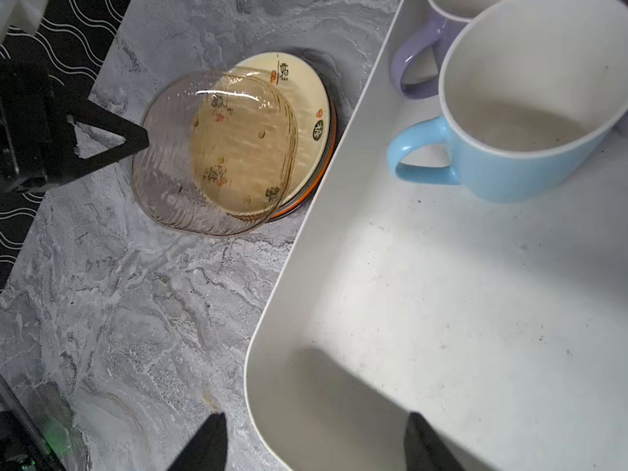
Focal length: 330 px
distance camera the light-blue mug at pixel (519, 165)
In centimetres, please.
15.9

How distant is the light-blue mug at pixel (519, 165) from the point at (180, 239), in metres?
0.331

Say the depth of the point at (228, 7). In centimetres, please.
42.4

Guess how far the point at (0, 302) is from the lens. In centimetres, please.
49.7

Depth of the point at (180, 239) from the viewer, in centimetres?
37.1

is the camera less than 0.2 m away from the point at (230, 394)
no

